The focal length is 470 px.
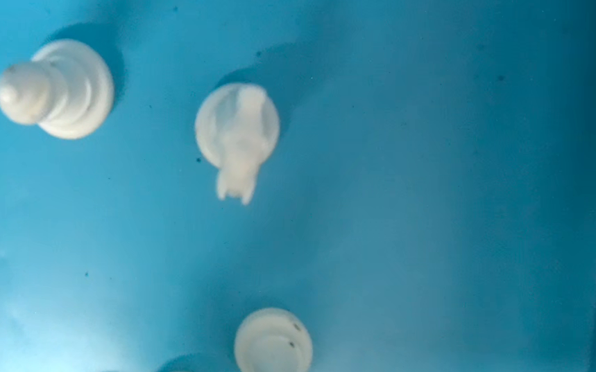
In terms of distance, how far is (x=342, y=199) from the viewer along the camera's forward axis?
11.3 centimetres

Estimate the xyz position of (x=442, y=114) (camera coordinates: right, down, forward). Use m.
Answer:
(0.029, -0.014, 0.113)

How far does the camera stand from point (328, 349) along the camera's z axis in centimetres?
11.9

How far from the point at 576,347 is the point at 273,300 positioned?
6.9cm

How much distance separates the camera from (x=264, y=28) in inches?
4.05

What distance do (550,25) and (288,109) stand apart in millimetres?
54

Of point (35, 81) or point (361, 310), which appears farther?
point (361, 310)

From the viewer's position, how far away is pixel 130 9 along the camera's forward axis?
0.097 metres

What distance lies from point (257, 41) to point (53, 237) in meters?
0.064

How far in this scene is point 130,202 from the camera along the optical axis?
10.4 centimetres

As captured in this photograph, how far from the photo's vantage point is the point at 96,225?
10.3 centimetres

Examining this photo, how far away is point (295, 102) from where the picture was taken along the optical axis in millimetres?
107

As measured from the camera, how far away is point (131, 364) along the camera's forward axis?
111 mm

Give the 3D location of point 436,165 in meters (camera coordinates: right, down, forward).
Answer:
(0.028, -0.004, 0.115)

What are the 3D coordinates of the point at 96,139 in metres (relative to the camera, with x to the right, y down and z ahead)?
(-0.047, -0.010, 0.100)

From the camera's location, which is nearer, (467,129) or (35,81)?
(35,81)

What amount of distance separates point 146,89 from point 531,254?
0.093 m

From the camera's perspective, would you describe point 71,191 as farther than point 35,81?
Yes

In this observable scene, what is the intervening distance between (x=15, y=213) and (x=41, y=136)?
0.019 meters

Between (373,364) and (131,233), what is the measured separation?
65mm

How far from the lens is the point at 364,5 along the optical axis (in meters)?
0.106
